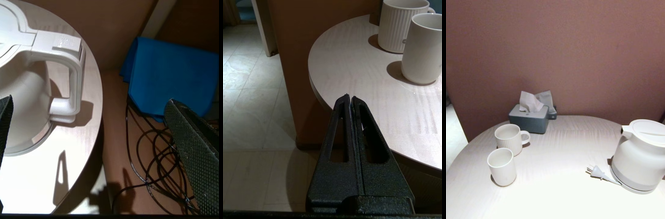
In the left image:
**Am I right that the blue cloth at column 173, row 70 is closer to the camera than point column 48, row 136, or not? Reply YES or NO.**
NO

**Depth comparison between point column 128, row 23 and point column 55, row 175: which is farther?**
point column 128, row 23

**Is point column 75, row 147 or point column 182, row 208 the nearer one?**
point column 75, row 147

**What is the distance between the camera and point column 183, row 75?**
0.679 m

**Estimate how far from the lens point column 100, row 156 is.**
0.621 m

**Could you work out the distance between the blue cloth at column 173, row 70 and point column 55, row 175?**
0.527 m

